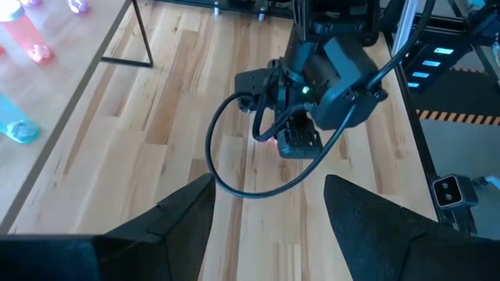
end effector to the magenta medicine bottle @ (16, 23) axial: 7.0 inches
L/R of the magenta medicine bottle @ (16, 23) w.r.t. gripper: left
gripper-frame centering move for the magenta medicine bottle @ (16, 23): left: 9.6 inches; up: 3.2 inches
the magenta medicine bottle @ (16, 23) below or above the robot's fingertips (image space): above
